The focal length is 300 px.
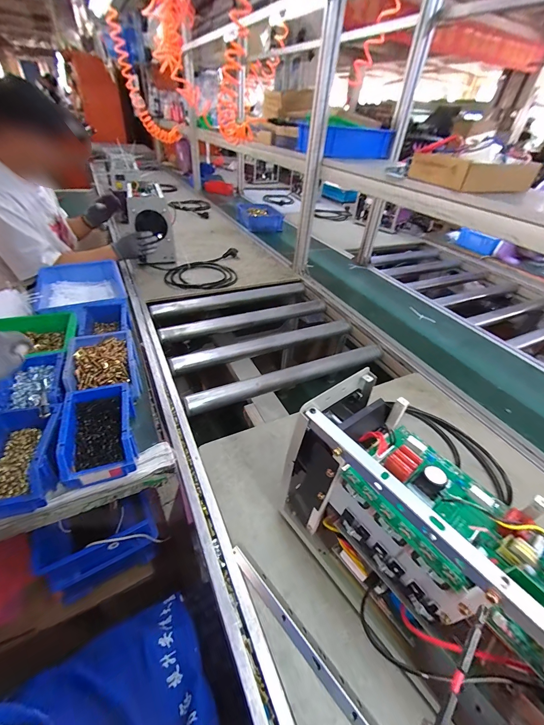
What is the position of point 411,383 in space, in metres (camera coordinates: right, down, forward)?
(0.353, 0.052, 0.761)

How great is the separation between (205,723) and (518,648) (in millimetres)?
383

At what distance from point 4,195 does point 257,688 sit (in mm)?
1616

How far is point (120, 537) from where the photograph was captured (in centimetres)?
58.9

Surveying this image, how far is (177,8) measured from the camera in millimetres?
1605

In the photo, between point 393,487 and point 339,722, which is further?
point 339,722

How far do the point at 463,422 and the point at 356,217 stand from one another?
1793mm

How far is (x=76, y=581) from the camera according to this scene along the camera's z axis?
1.929ft

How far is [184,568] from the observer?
0.742 metres

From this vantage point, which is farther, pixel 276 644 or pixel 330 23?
pixel 330 23

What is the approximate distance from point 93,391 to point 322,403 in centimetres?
42.6

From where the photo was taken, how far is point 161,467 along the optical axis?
0.506 m

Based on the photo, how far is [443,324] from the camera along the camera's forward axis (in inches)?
40.27

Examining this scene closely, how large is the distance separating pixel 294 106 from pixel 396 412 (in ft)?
4.802

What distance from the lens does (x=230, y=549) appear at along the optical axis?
443mm

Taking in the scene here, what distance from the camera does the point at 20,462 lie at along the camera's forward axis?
0.481 meters

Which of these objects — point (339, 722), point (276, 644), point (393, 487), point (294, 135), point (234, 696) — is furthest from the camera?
point (294, 135)

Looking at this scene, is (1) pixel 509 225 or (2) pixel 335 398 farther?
(1) pixel 509 225

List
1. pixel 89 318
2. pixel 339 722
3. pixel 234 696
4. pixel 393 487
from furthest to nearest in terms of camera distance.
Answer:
1. pixel 89 318
2. pixel 234 696
3. pixel 339 722
4. pixel 393 487

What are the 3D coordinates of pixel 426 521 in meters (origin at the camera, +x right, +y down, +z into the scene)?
(0.134, 0.139, 0.263)

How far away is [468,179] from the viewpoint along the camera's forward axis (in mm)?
630

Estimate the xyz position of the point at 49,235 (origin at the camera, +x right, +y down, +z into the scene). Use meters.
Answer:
(-0.896, -0.512, 1.211)

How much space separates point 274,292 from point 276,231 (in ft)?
2.581
